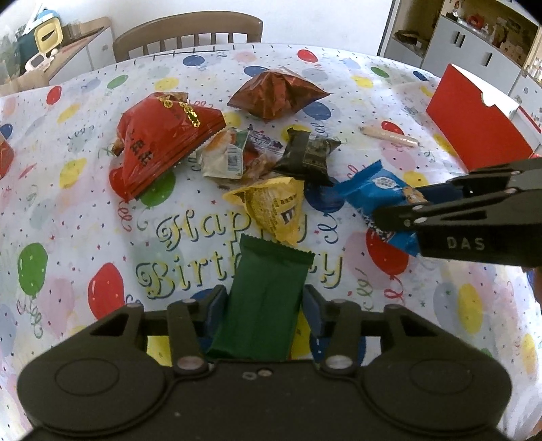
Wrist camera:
What's the range from the camera to the balloon-printed tablecloth seen at (85, 210)?
Answer: 0.188 m
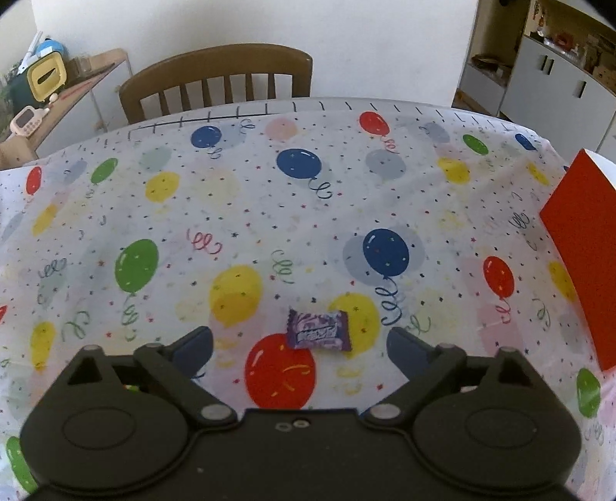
What's the range from the camera to the small purple candy seen at (318, 330)?
Answer: 0.174 m
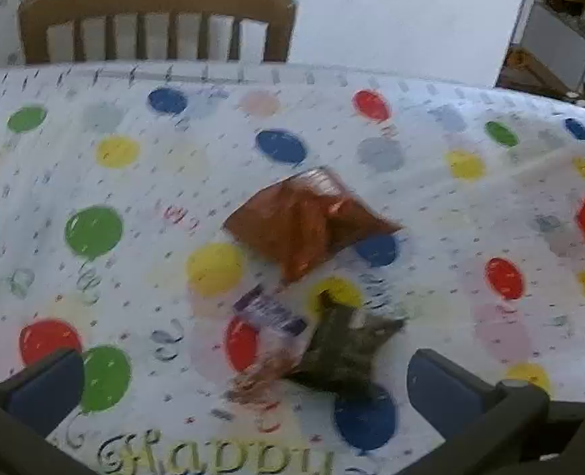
What's the range from the camera to the brown snack bag seen at (307, 222)?
Answer: 0.308 m
